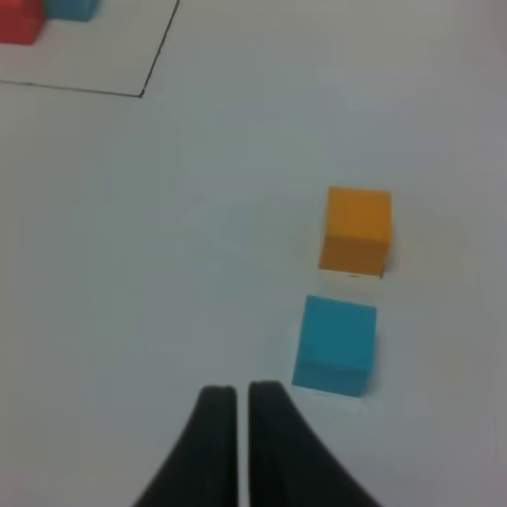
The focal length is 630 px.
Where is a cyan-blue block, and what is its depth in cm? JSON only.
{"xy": [336, 349], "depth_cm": 35.1}
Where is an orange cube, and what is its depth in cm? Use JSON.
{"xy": [357, 238], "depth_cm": 39.3}
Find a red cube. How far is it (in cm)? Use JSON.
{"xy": [13, 21], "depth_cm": 53.7}
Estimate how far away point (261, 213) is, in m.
0.451
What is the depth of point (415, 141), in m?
0.492
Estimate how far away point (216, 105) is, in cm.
51.6
